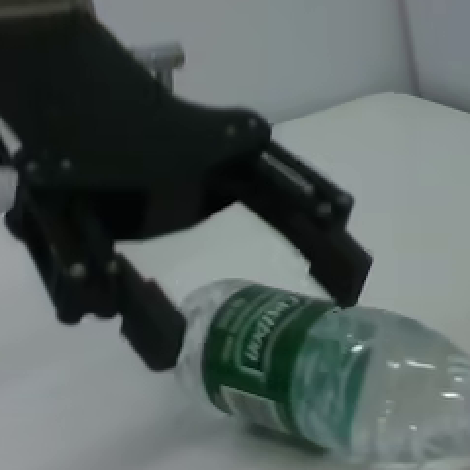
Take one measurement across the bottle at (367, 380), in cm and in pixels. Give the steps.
Physical size ≈ 6.4 cm
Endpoints: (350, 466), (383, 310)
Size in pixels = √((383 − 350)² + (466 − 310)²) = 159 px
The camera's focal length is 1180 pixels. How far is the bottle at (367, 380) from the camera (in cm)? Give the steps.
Depth = focal length × physical size ÷ size in pixels = 1180 × 6.4 ÷ 159 = 47.5 cm
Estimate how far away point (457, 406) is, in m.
0.451
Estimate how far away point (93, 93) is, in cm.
38.8
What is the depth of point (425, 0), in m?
0.934
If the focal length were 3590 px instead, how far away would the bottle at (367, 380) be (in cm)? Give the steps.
Depth = focal length × physical size ÷ size in pixels = 3590 × 6.4 ÷ 159 = 144.5 cm
